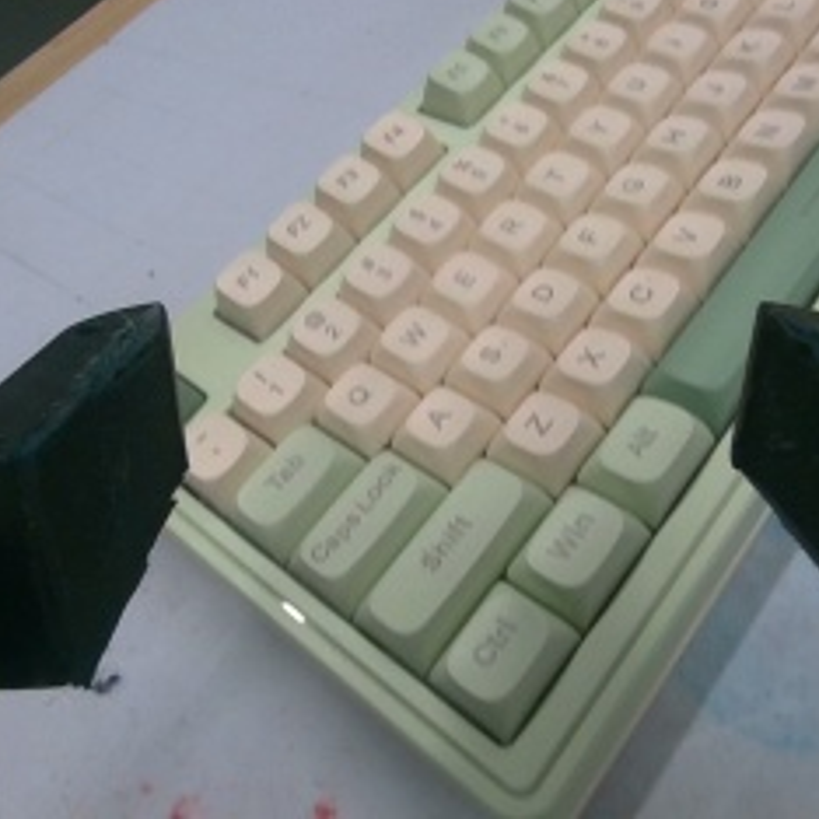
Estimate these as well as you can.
Looking through the camera, the Ctrl key is about 5.1 in away.
The width across the Ctrl key works out to 0.7 in.
The distance separating the keyboard near (684, 148) and the long green spacebar near (792, 250) is roughly 1.5 in.
